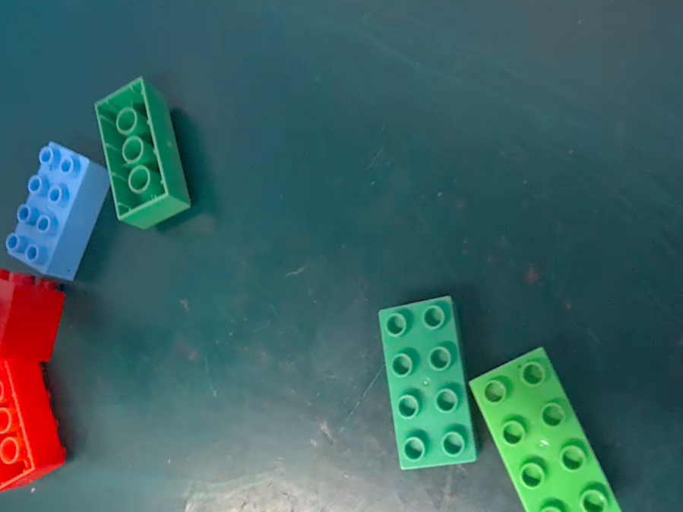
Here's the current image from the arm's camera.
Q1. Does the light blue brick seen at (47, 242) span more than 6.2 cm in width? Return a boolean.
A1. false

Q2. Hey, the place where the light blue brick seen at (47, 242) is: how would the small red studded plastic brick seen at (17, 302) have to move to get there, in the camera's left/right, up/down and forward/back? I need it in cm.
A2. right: 1.2, up: 3.1 and forward: 0.7

